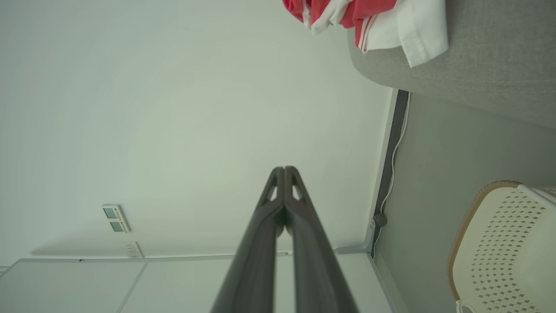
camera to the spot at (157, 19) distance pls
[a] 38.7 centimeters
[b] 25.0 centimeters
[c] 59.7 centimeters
c
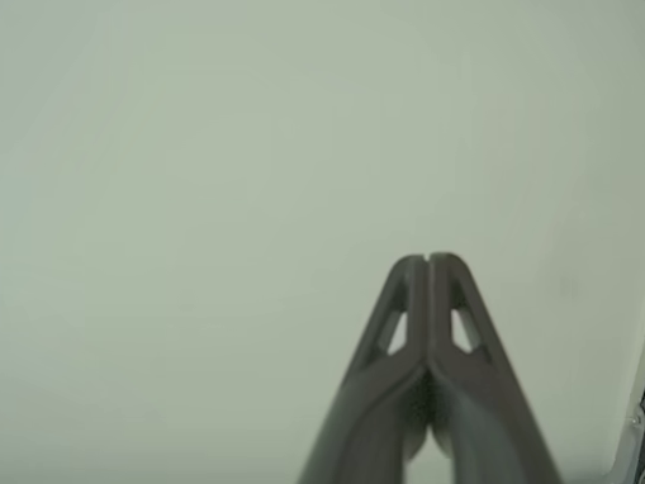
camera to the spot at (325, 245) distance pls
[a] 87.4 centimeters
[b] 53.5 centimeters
a
